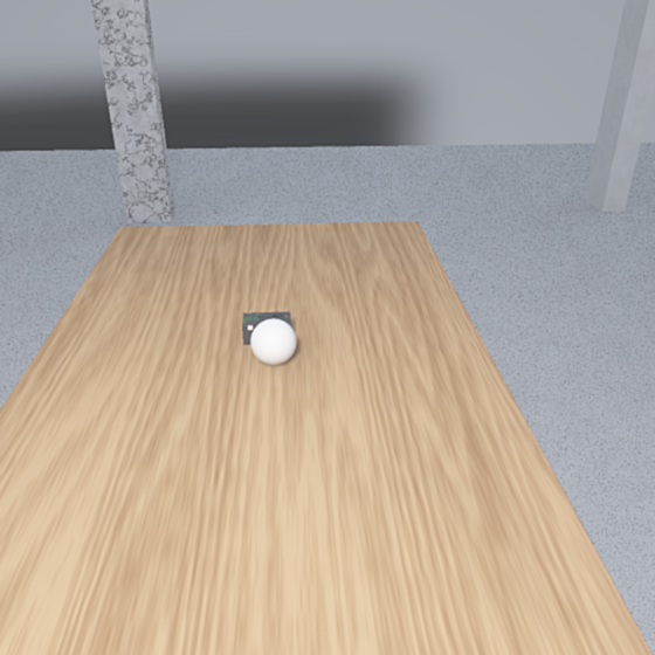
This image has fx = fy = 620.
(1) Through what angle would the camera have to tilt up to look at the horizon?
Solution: 29°.
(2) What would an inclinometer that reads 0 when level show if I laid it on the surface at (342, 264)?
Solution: 0°.
